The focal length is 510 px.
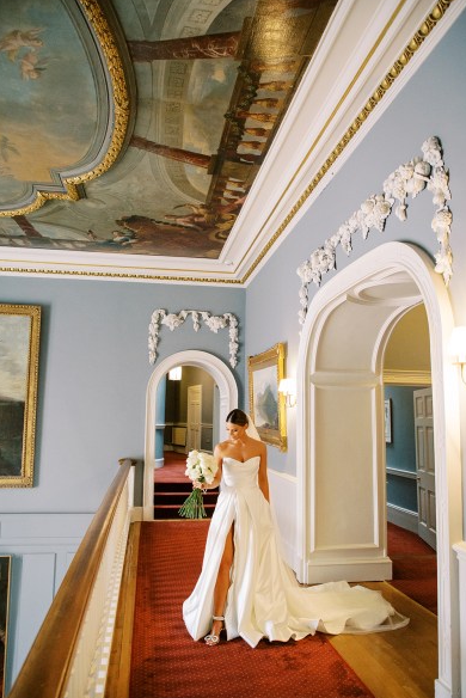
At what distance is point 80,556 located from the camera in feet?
8.96

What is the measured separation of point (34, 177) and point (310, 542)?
18.9ft

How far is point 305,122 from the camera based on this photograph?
5.12m

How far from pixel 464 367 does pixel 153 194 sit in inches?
208

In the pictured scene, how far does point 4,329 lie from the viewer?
9.58m

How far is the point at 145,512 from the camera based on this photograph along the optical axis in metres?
9.60

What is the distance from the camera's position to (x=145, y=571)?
6309mm

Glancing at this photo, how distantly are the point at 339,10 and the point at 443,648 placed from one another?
4334 millimetres

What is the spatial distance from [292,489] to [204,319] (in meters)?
4.66

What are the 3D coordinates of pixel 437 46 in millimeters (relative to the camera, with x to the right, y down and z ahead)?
(1372, -2028, 3411)

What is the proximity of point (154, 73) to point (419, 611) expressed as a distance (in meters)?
5.74

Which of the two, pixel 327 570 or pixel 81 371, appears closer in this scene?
pixel 327 570

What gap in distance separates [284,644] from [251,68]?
4.91 m

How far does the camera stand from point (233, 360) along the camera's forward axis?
1031 centimetres

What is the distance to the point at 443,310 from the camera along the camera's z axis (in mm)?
3231

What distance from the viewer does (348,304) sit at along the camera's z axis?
555 centimetres

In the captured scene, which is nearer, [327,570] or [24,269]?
[327,570]

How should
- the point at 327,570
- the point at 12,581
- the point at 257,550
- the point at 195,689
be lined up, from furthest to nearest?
the point at 12,581 → the point at 327,570 → the point at 257,550 → the point at 195,689

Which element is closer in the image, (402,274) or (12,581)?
(402,274)

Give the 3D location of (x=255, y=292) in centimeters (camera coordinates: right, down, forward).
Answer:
(42, -107, 961)

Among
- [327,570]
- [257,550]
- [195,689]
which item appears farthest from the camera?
[327,570]

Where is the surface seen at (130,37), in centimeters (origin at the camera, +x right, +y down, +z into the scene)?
(-81, -247, 404)

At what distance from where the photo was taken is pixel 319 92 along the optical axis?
4.65m
